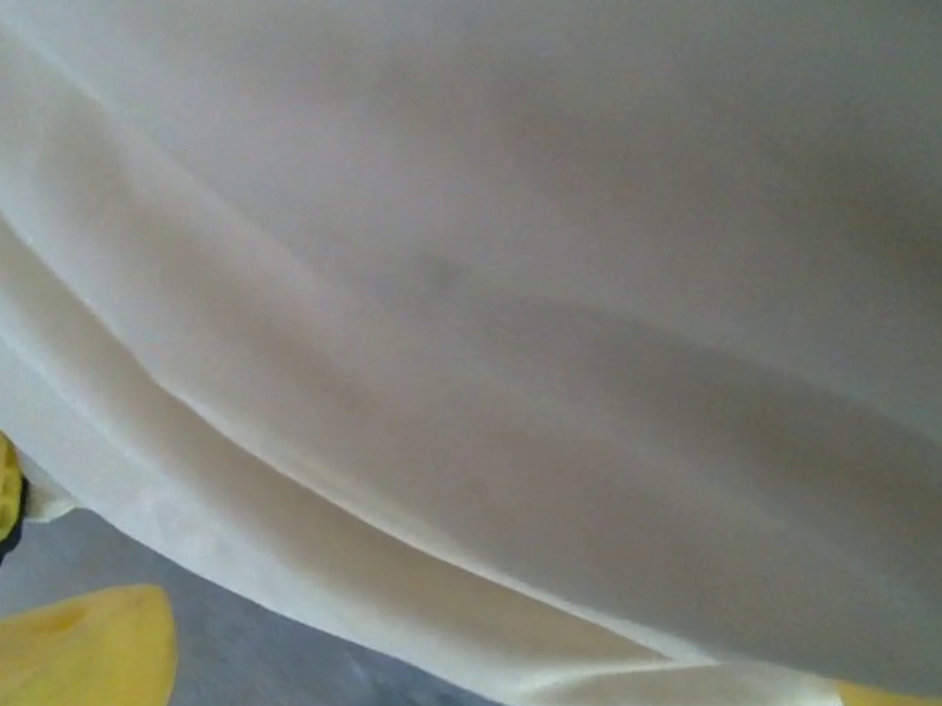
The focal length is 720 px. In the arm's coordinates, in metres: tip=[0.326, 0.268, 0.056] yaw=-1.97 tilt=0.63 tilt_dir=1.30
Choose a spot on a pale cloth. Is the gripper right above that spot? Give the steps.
Pale cloth: pixel (563, 305)
Going straight down, the gripper lands at: (587, 526)
Error right in the image ~ -0.012 m
Error up in the image ~ 0.029 m
Image right, in the arm's axes = (cos(yaw), sin(yaw)) = (cos(-1.97), sin(-1.97)) = (-0.389, -0.921)
Image up, in the arm's axes = (-sin(yaw), cos(yaw)) = (0.921, -0.389)
Move = error right * image right + error up * image up = -0.012 * (-0.389, -0.921) + 0.029 * (0.921, -0.389) = (0.031, 0.000) m
Goal = tip + move = (0.326, 0.268) + (0.031, 0.000) = (0.357, 0.268) m
Distance to move = sqrt(0.031**2 + 0.000**2) = 0.031 m
Lined up (within 0.02 m)? 0.031 >= 0.02, so no
